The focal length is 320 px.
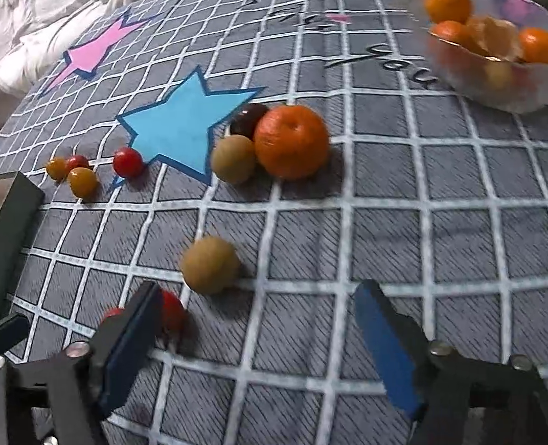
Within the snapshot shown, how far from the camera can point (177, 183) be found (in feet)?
0.617

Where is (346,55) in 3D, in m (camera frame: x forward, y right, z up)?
(0.211, 0.057, 0.126)

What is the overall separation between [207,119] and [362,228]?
0.442ft

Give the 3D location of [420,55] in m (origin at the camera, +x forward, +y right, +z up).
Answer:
(0.196, 0.113, 0.124)

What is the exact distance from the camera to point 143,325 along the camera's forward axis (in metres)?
0.092

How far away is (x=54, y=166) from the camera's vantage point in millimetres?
223

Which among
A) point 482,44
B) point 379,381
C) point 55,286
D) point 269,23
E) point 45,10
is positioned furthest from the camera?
point 45,10

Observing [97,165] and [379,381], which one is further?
[97,165]

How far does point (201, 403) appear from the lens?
0.409ft

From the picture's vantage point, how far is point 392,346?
79 mm

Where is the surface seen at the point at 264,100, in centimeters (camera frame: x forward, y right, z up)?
(20.7, -0.6, 8.4)

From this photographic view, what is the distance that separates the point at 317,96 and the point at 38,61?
1.450 meters

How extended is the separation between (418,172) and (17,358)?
0.950 feet

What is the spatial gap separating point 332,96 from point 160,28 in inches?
11.39

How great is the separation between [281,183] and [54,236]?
177 millimetres

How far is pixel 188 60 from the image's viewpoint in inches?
10.39

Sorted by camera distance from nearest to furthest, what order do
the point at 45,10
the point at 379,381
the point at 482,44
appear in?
the point at 379,381
the point at 482,44
the point at 45,10

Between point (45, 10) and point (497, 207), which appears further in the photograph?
point (45, 10)

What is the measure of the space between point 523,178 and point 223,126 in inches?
7.59

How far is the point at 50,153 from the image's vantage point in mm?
258

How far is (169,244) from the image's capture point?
0.556 feet

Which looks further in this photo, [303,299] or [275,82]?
[275,82]

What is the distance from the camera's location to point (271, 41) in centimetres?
24.3
